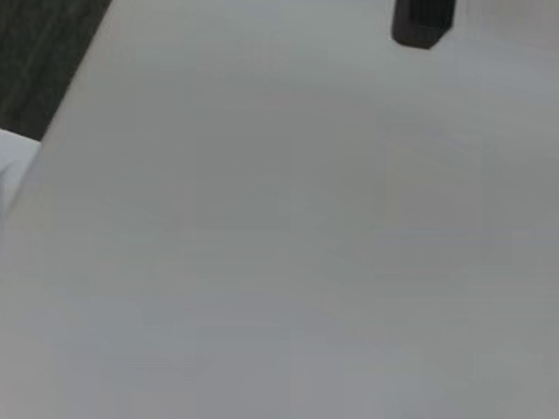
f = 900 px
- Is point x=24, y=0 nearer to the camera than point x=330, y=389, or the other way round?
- Point x=330, y=389 is nearer.
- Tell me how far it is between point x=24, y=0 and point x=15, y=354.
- I'd say 1002 mm.
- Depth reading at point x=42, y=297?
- 230 mm or so.
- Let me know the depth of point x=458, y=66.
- Somewhere near 248 mm.
